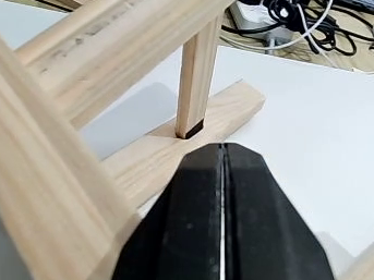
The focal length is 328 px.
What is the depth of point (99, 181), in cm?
9.0
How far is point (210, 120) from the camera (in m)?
0.26
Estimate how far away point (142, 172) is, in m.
0.22
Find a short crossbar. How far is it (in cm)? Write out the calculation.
Pixel: (198, 80)
Edge pixels: (181, 71), (212, 77)
Span in pixels = √((212 - 181)² + (77 - 71)²) = 32 px
Real span ≈ 2.0 cm
Distance = focal length × real span / span in pixels = 328 × 2.0 / 32 = 20.5 cm
